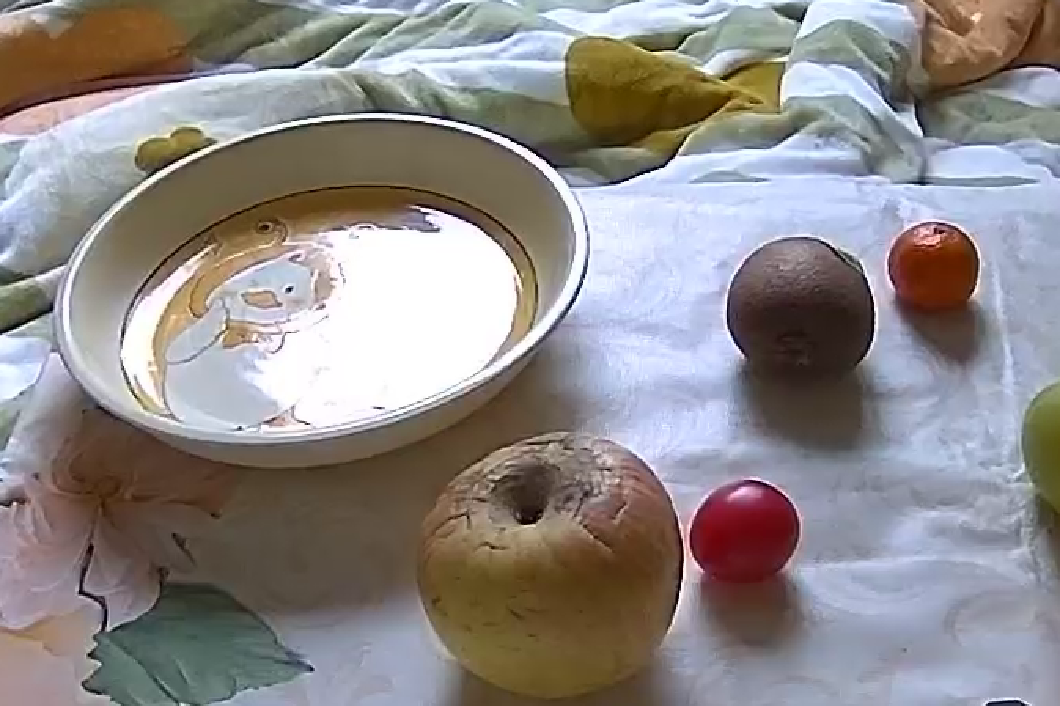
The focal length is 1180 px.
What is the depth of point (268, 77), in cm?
83.1
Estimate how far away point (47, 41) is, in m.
0.867
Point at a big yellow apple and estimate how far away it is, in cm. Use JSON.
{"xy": [552, 563], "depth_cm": 28.2}
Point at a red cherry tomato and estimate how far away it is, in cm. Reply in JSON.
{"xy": [746, 527], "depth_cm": 33.6}
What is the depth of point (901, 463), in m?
0.381
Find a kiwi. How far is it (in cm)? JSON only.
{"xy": [801, 307], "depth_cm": 38.7}
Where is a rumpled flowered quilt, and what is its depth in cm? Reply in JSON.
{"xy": [274, 13], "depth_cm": 94.7}
